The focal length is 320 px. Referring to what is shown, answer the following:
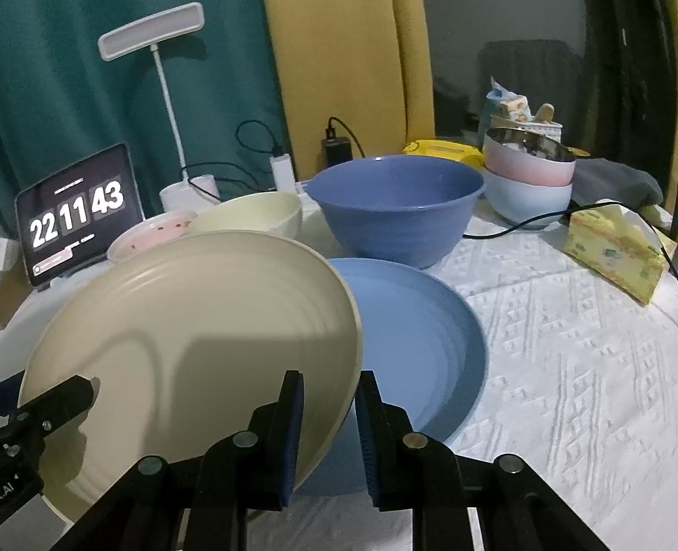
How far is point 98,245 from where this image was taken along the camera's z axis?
39.4 centimetres

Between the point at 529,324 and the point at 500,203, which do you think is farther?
the point at 500,203

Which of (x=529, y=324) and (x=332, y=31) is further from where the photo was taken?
(x=332, y=31)

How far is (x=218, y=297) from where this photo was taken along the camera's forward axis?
0.581 feet

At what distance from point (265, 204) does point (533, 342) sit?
296 millimetres

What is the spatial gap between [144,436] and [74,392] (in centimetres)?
4.5

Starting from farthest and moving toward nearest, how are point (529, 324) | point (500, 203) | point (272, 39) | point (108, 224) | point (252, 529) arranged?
1. point (108, 224)
2. point (272, 39)
3. point (500, 203)
4. point (529, 324)
5. point (252, 529)

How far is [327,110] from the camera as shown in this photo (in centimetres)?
43.3

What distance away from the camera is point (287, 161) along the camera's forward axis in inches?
16.00

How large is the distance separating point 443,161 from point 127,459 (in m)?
0.362

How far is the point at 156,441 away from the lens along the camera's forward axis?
0.115m

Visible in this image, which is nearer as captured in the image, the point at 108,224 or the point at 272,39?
the point at 272,39

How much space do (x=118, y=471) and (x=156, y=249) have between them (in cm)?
14.3

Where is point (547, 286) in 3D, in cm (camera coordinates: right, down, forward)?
(19.2, 0.7, 24.7)

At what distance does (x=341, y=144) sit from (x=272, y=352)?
1.151 feet

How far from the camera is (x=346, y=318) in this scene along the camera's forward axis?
0.457 ft

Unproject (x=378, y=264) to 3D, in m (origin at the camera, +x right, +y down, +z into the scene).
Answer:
(0.032, -0.009, 0.256)

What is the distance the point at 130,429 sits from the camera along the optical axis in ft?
0.390

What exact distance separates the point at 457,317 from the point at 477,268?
10.4 centimetres

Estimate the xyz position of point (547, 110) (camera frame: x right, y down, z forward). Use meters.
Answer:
(0.338, -0.274, 0.382)

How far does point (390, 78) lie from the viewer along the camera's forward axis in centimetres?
40.7

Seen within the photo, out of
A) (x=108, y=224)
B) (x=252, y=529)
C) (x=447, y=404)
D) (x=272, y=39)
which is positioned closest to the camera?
(x=252, y=529)

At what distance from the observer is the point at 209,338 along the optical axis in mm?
158
